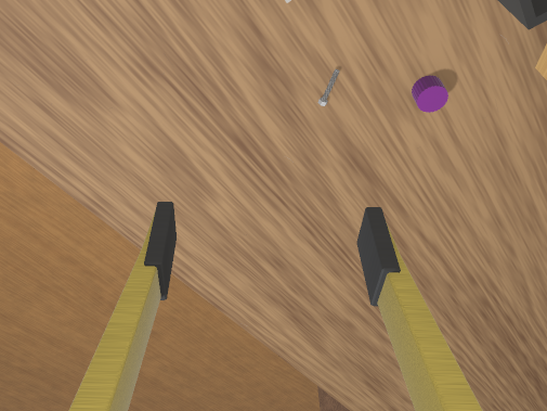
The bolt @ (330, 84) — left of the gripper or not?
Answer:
no
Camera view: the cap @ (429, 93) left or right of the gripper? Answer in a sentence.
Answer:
To line up with the cap @ (429, 93), the gripper must shift right.
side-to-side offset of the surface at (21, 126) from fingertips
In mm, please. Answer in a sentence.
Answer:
The lateral move that lines the hand up with the surface at (21, 126) is 195 mm left.
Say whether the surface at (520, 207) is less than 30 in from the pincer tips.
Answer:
yes
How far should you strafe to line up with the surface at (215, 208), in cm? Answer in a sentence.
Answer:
To be in line with the surface at (215, 208), the fingertips should slide 3.6 cm left.
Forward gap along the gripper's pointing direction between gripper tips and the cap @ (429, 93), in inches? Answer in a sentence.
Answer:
Counting only the direction the gripper points, the cap @ (429, 93) is ahead of the jaw tips by 7.9 in.
